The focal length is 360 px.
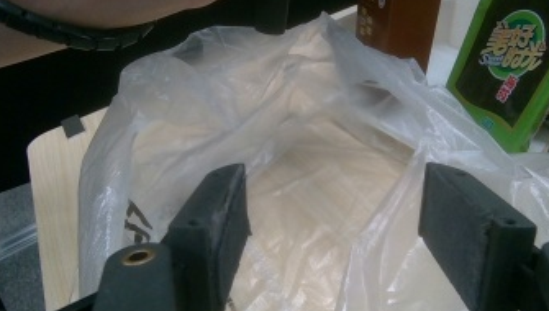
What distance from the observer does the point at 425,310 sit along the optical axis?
198mm

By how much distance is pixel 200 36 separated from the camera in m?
0.297

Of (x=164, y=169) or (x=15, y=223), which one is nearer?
(x=164, y=169)

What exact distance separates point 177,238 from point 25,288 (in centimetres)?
131.7

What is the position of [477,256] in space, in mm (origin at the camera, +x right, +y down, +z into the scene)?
(43, 21, 71)

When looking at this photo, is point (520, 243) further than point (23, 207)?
No

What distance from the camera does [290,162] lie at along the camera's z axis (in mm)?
314

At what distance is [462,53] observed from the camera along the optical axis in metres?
0.307

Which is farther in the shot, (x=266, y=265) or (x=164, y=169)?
(x=164, y=169)

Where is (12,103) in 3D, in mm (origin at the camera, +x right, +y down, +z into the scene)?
(-752, -148, 1088)

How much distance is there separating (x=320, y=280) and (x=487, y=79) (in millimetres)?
211

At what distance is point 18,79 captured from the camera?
3.491 feet

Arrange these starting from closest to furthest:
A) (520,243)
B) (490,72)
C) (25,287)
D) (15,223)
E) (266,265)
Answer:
1. (520,243)
2. (266,265)
3. (490,72)
4. (25,287)
5. (15,223)

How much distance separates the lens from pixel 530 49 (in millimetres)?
244

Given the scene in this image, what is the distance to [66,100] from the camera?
3.732 feet

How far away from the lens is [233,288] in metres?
0.235

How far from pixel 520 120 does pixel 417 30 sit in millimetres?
106

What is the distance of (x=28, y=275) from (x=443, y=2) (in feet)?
4.326

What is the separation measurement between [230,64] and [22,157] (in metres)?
1.184

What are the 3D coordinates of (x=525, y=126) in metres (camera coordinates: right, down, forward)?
(0.183, -0.021, 0.246)

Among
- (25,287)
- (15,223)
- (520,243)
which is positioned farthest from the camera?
(15,223)

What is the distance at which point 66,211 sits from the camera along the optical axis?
337mm

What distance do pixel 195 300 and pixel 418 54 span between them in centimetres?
28.8
